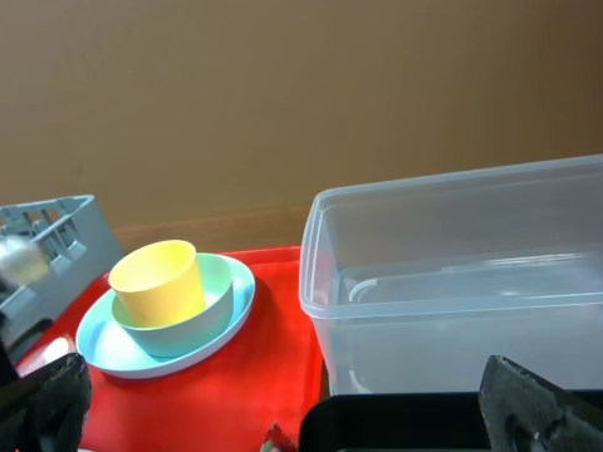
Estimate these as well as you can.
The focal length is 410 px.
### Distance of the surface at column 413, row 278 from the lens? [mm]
416 millimetres, roughly.

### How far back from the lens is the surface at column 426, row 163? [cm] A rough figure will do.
The depth is 60 centimetres.

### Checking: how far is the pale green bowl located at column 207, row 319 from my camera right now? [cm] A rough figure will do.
It's 35 centimetres away.

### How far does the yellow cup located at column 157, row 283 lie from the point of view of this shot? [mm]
It's 340 millimetres away.

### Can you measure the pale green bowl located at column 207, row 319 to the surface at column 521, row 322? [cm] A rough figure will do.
Estimated: 24 centimetres.

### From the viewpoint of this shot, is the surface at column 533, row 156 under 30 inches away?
yes

